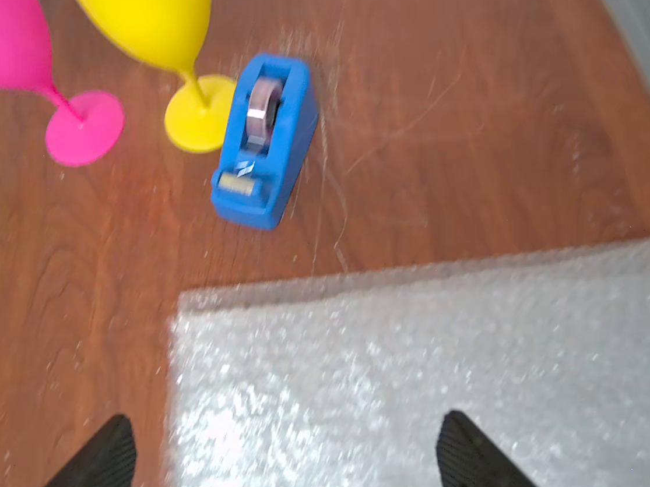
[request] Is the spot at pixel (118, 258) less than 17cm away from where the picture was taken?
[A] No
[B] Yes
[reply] A
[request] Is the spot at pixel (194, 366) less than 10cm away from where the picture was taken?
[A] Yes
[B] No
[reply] B
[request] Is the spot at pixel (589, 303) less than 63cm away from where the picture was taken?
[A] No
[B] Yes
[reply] B
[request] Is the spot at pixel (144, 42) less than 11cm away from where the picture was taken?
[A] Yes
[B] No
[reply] B
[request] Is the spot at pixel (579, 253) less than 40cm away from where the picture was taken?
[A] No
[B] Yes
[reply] B
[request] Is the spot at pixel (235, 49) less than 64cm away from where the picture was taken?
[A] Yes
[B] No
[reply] A
